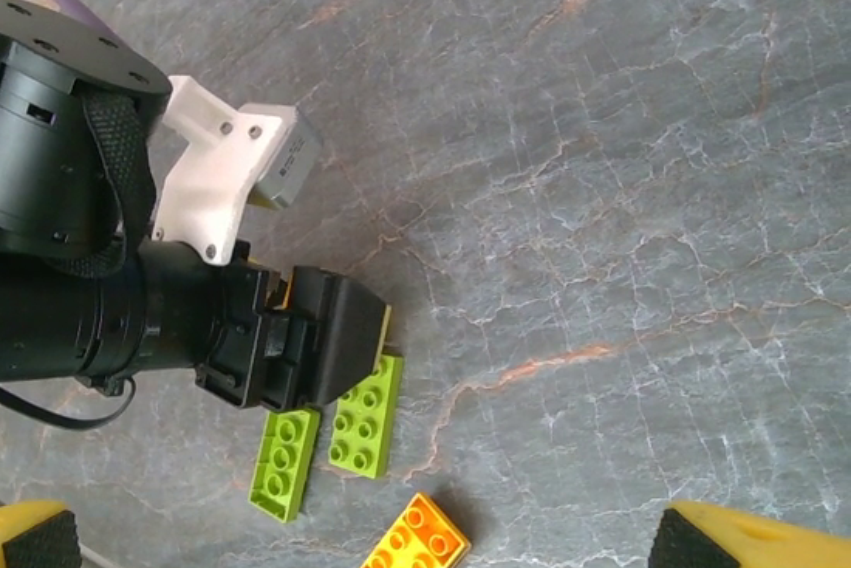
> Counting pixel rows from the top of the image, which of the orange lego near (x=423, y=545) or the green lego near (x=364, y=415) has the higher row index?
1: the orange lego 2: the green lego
1: the orange lego
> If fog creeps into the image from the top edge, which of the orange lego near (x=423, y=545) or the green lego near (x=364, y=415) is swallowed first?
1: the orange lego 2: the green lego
2: the green lego
